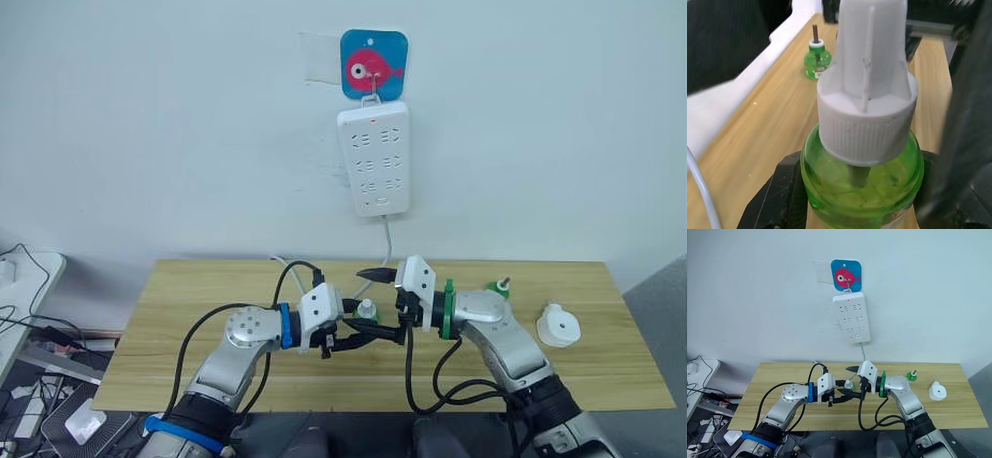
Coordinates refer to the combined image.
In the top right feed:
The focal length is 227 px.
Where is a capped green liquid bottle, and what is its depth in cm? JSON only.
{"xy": [861, 189], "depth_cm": 6.5}
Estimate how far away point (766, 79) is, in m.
0.34
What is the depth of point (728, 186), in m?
0.22
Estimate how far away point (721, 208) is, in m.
0.20
